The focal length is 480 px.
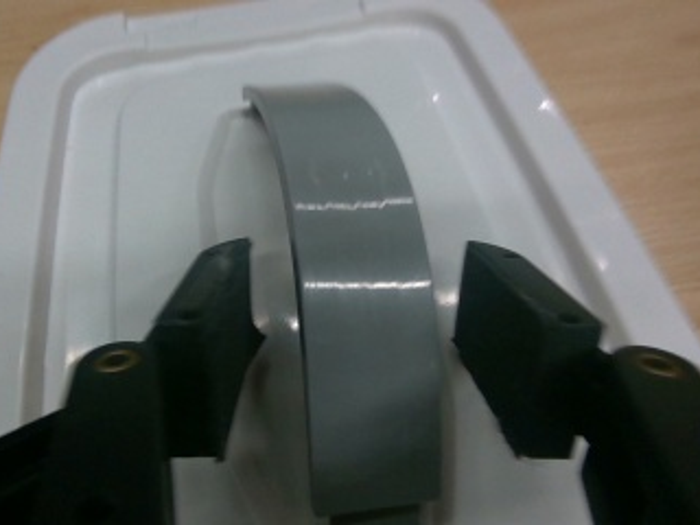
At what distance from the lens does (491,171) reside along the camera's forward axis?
0.497ft

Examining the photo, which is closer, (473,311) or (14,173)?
(473,311)

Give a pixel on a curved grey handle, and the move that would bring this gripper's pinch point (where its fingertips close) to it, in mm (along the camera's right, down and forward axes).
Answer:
(357, 296), offset (0, -2, -41)

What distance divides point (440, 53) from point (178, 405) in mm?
148

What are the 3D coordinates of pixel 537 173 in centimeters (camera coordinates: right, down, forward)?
(5.7, -2.7, 15.0)

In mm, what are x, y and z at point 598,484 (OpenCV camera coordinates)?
(35, 31, 69)

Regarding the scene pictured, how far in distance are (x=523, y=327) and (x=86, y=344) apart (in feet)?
0.35

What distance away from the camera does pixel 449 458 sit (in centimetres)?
10.4

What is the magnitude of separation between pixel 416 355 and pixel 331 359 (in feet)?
0.04

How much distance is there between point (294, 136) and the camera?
9.1cm

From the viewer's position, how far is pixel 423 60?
6.59 inches

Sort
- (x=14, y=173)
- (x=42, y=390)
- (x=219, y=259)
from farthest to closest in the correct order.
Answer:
(x=14, y=173), (x=42, y=390), (x=219, y=259)

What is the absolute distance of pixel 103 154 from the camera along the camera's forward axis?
0.15 m

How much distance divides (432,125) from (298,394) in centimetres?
10.1

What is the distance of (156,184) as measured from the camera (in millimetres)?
144

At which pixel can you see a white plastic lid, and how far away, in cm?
(57,187), 14.0 cm

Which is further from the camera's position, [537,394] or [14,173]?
[14,173]

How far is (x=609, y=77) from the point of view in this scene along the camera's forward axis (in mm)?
173

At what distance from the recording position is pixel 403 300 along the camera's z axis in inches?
2.92
